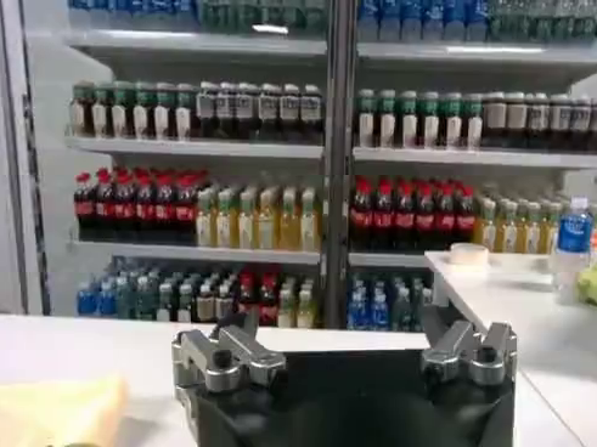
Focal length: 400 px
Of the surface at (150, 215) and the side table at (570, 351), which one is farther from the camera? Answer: The surface at (150, 215).
